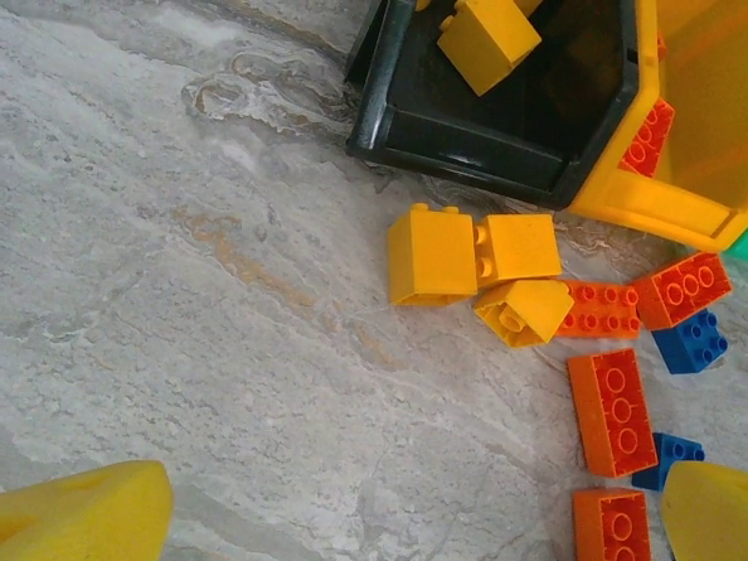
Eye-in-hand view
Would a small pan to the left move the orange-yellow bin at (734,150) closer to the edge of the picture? yes
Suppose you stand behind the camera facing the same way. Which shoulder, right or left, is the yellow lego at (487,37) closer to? right
